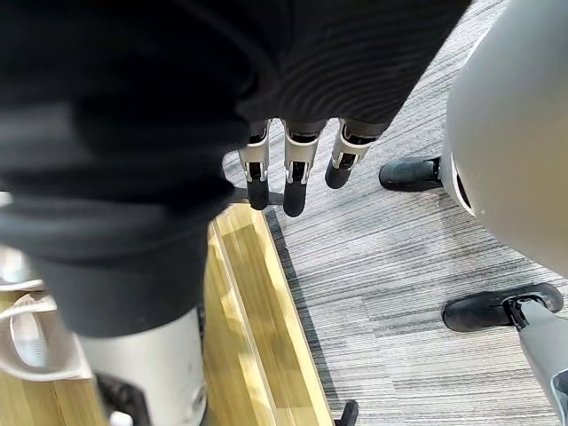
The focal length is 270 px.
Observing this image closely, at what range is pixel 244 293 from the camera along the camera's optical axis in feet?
1.892

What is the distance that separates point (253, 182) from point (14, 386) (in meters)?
0.435

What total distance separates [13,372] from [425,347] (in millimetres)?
648

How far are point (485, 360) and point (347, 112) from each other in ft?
2.082

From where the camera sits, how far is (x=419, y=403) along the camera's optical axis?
555 millimetres

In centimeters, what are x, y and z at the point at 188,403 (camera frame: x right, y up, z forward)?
(-2.1, -4.3, 6.4)

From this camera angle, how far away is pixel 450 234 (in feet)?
1.688

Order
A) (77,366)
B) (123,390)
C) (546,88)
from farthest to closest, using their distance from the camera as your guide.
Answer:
(77,366), (546,88), (123,390)

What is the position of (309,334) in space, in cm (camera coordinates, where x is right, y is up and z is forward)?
(8.1, -27.5, 66.0)

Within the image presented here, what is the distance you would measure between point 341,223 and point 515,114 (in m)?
0.470

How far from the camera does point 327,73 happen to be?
2.43 inches

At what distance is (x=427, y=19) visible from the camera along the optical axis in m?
0.051

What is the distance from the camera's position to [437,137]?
0.513 metres

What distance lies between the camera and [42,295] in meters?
0.284

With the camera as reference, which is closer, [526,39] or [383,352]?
[526,39]

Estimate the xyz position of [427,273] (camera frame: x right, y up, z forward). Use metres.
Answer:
(0.303, -0.102, 0.537)

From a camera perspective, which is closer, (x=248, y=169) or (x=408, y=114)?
(x=248, y=169)

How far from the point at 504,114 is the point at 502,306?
1.485 ft

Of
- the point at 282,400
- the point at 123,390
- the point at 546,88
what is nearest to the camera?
the point at 123,390

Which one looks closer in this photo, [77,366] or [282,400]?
[77,366]

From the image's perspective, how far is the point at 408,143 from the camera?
53.6cm

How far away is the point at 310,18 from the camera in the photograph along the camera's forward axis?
47 mm

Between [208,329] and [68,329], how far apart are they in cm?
41.5
